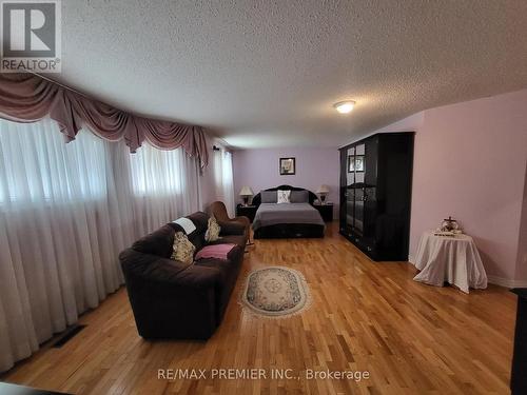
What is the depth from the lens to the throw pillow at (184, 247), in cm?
224.6
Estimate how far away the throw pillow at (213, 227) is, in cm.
307.8
